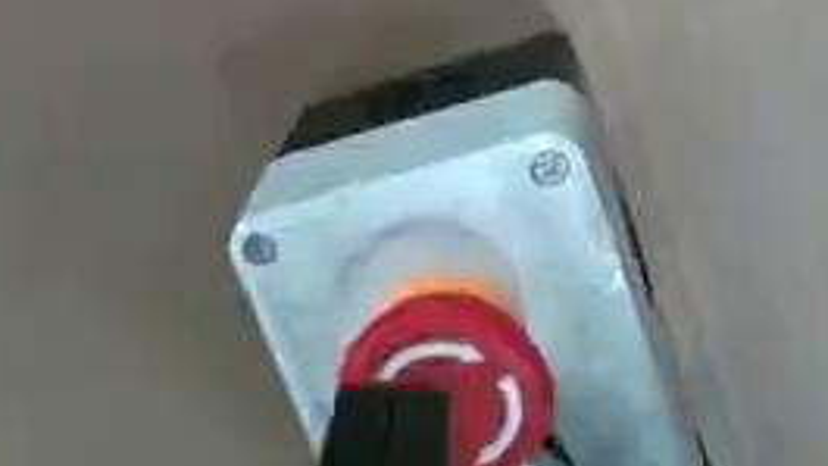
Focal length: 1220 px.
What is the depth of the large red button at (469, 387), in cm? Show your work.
True span ≈ 3.7 cm
Endpoints: (385, 310), (537, 450)
Span in the image = √((537 − 385)² + (450 − 310)²) = 207 px
Depth = focal length × true span / span in the image = 1220 × 3.7 / 207 = 21.8 cm
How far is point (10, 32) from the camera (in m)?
0.29
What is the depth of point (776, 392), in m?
0.31
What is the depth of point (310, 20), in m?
0.28
